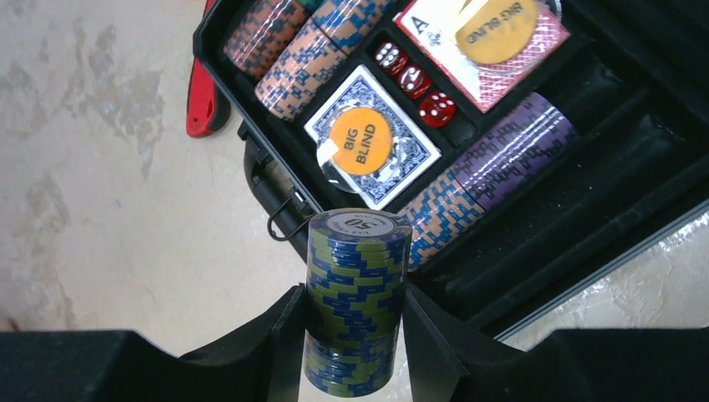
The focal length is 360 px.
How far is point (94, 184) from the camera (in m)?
0.432
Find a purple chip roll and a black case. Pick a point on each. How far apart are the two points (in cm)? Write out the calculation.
Purple chip roll: pixel (530, 137), depth ~ 20.9 cm
Black case: pixel (621, 190), depth ~ 22.3 cm
Difference across the image ~ 7.0 cm
Depth difference = 22.3 - 20.9 = 1.4 cm
Distance = sqrt(difference across the image**2 + depth difference**2) = sqrt(7.0**2 + 1.4**2) = 7.1 cm
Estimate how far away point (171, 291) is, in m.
0.400
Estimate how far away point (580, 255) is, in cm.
21.3
